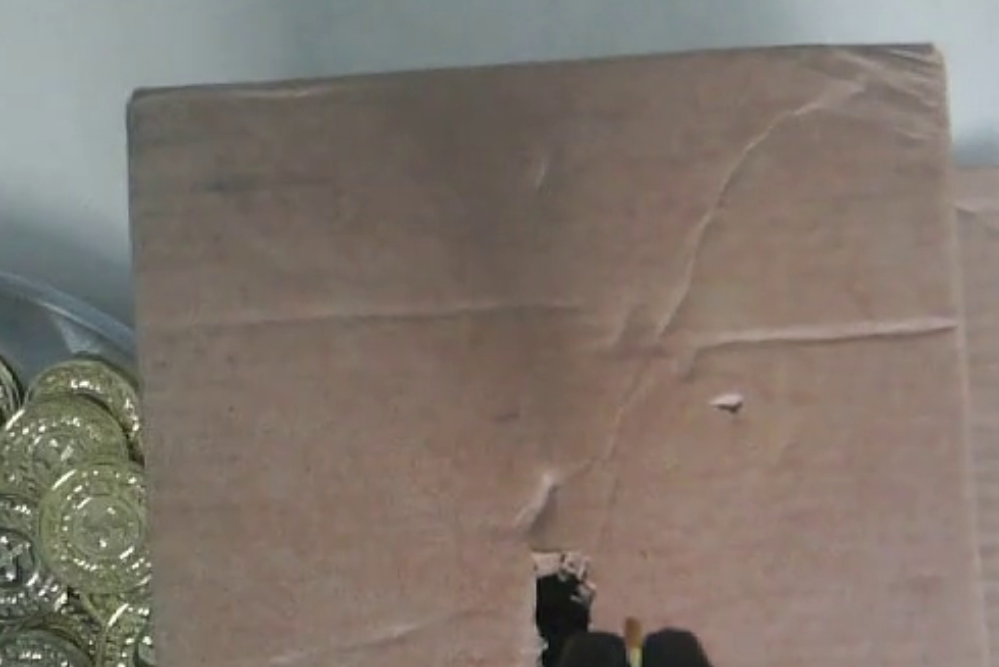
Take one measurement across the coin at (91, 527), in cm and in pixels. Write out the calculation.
Actual span ≈ 3.1 cm
Opposite edges: (88, 466), (96, 591)
Span in pixels = √((96 − 88)² + (591 − 466)²) = 125 px
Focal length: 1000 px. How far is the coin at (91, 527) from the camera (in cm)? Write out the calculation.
Depth = focal length × actual span ÷ span in pixels = 1000 × 3.1 ÷ 125 = 24.8 cm
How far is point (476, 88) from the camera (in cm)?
16.1
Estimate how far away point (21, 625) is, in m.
0.257
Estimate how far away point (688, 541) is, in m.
0.158
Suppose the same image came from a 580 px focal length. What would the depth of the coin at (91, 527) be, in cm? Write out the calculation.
Depth = focal length × actual span ÷ span in pixels = 580 × 3.1 ÷ 125 = 14.4 cm
